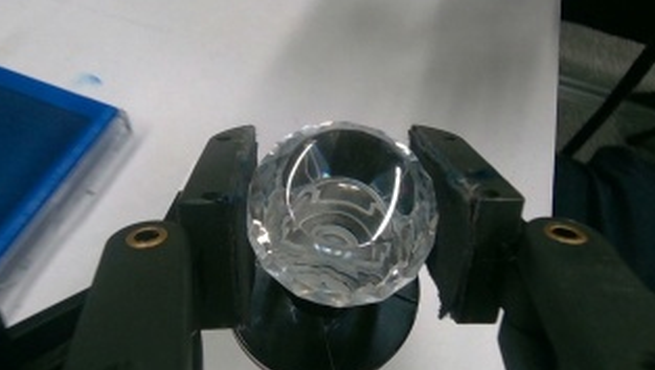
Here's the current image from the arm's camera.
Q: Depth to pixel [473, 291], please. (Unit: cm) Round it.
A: 8 cm
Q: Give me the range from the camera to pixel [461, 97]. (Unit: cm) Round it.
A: 24 cm
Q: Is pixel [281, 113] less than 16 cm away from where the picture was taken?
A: Nope
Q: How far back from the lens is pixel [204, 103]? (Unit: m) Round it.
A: 0.22 m
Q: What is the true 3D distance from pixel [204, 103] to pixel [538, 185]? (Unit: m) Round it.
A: 0.16 m
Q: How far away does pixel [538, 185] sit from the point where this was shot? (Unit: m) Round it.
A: 0.22 m
